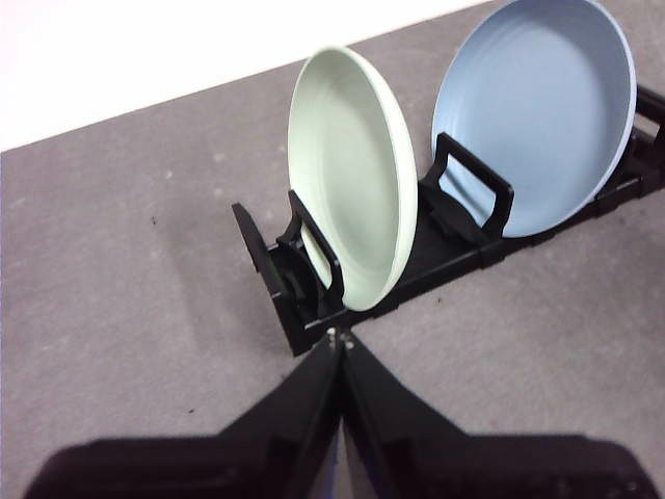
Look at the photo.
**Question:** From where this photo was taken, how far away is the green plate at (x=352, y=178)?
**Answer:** Looking through the camera, the green plate at (x=352, y=178) is about 0.391 m away.

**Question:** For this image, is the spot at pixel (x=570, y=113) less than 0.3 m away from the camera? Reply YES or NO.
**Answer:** NO

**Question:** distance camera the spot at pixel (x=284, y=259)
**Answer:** The spot at pixel (x=284, y=259) appears at a camera distance of 0.449 m.

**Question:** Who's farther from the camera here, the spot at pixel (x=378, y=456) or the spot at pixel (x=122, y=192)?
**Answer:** Comparing how far the spot at pixel (x=378, y=456) and the spot at pixel (x=122, y=192) are from the camera, the farther is the spot at pixel (x=122, y=192).

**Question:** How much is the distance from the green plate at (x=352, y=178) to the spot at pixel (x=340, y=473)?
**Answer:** Straight-line distance, the green plate at (x=352, y=178) to the spot at pixel (x=340, y=473): 0.222 m.

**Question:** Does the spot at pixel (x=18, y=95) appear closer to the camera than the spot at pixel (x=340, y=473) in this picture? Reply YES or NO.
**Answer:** NO

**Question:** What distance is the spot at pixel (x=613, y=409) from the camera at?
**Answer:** The depth at the spot at pixel (x=613, y=409) is 0.324 m.

